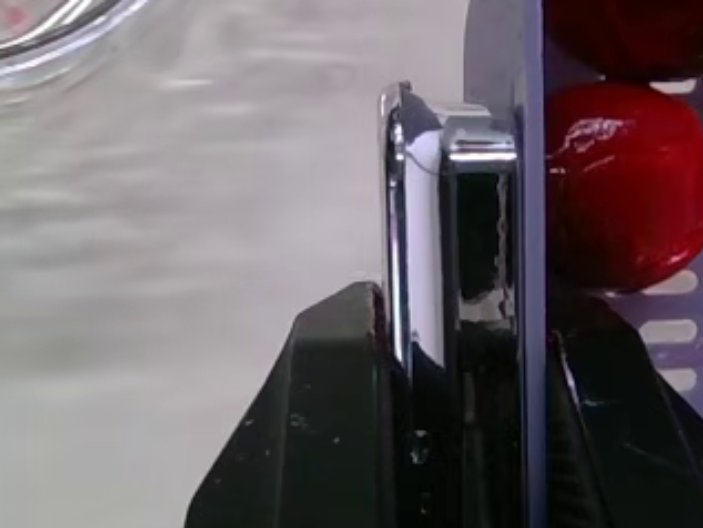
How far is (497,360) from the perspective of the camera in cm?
7.2

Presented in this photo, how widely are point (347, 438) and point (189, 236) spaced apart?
12.9 cm

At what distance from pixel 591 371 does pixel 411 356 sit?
0.049 ft

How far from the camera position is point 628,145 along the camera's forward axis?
9.5cm

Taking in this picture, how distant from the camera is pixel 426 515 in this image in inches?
2.92

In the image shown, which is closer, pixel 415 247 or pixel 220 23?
pixel 415 247

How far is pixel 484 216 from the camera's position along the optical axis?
71 mm

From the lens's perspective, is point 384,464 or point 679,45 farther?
point 679,45

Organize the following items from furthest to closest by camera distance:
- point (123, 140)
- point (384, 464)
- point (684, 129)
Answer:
point (123, 140)
point (684, 129)
point (384, 464)

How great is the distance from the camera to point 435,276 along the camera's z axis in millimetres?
72

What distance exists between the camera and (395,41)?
201 mm

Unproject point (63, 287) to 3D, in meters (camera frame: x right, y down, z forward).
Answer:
(-0.060, 0.005, 0.181)

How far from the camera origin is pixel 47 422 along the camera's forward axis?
0.18m

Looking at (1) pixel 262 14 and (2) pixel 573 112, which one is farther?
(1) pixel 262 14

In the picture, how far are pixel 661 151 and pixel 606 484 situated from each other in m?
0.05

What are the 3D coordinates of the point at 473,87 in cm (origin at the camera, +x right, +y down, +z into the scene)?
(1.3, -1.9, 9.2)

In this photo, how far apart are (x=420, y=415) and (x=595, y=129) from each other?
41 millimetres

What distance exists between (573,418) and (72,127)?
141mm

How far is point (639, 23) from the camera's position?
0.325 ft

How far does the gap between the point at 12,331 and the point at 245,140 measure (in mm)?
63

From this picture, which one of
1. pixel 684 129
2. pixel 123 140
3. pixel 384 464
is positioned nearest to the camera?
pixel 384 464

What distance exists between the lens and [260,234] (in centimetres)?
19.3

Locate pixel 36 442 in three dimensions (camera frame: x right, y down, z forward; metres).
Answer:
(-0.064, 0.036, 0.179)
